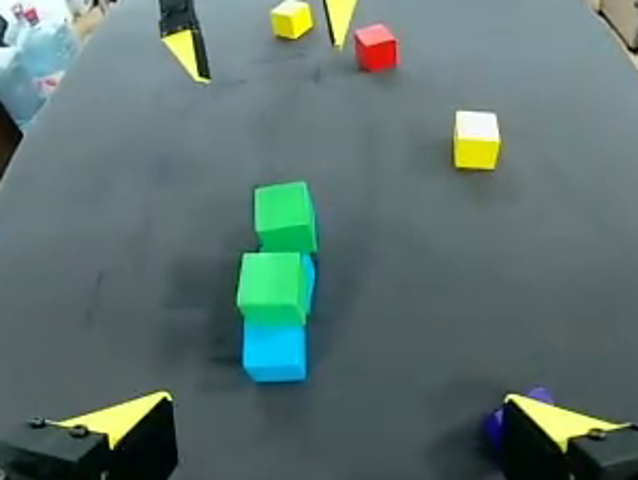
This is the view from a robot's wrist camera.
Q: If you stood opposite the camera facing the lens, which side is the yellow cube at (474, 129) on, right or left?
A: Left
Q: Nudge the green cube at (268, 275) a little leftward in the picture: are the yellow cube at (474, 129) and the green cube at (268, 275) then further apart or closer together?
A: Further apart
